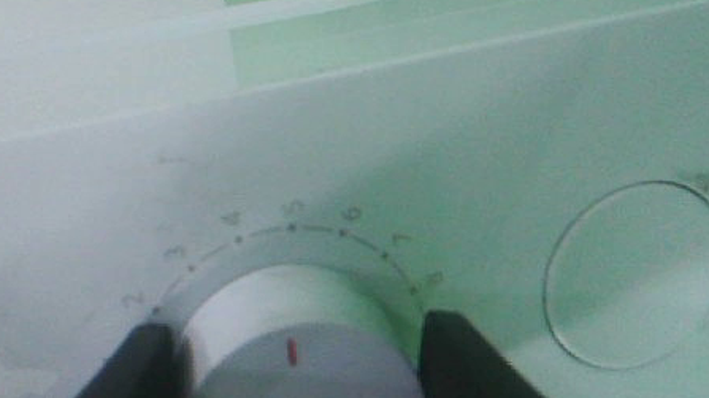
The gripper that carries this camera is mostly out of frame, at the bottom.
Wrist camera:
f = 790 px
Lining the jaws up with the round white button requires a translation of 6 cm right and 1 cm up.
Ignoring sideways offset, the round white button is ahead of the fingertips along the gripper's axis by 2 cm.
